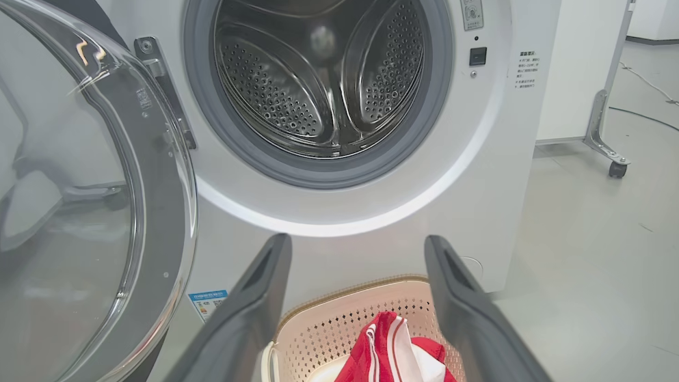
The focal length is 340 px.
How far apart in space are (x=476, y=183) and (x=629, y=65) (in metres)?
2.32

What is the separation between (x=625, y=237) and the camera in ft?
2.39

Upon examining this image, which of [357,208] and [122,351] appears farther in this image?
[357,208]

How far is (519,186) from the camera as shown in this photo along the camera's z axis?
48.4 centimetres

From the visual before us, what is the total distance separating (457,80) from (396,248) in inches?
10.52

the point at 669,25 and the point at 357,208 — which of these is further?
the point at 669,25

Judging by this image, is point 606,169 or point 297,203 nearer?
point 297,203

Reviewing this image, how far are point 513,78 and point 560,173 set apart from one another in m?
0.77

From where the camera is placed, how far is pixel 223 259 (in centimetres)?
53.1

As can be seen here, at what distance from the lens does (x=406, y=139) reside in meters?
0.46

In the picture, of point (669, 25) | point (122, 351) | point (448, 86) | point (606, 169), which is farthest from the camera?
point (669, 25)

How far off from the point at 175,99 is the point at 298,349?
1.250 ft

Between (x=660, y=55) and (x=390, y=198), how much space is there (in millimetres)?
2853

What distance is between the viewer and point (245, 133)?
458 millimetres

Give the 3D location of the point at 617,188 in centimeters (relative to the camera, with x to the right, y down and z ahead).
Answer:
(79.2, -0.5, 88.9)

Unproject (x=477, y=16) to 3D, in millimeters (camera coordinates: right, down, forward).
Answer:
(161, -204, 377)

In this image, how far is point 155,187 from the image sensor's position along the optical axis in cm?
32.9

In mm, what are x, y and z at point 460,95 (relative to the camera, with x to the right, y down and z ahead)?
(158, -124, 427)

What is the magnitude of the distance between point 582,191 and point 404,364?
814 mm

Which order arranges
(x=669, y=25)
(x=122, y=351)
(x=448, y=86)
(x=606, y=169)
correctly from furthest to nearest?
(x=669, y=25)
(x=606, y=169)
(x=448, y=86)
(x=122, y=351)

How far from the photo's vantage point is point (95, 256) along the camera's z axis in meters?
0.29

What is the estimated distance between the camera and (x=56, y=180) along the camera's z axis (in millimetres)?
267

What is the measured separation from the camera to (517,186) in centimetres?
48.6
